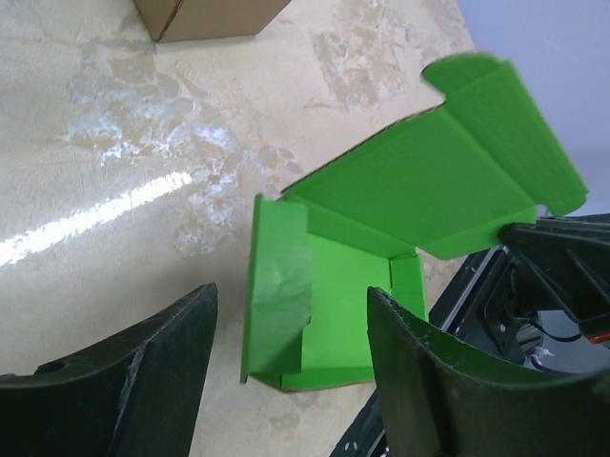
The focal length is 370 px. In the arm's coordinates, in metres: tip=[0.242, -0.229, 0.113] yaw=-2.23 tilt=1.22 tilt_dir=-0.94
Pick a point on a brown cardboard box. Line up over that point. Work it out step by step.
Brown cardboard box: pixel (170, 19)
Where the gripper would land: (282, 294)
Offset right in the picture ≈ -0.043 m
Offset up in the picture ≈ 0.169 m
Picture right, in the arm's axes = (cos(yaw), sin(yaw)) = (cos(-2.23), sin(-2.23)) = (-0.612, -0.790)
Picture up, in the arm's axes = (-sin(yaw), cos(yaw)) = (0.790, -0.612)
Move = offset right × picture right + offset up × picture up = -0.043 × (-0.612, -0.790) + 0.169 × (0.790, -0.612) = (0.160, -0.069) m
New position = tip + move = (0.242, -0.229) + (0.160, -0.069) = (0.402, -0.298) m
Length of the move = √(0.160² + (-0.069)²) = 0.174 m
Lined up to begin with (within 0.02 m)? 0.174 ≥ 0.02, so no
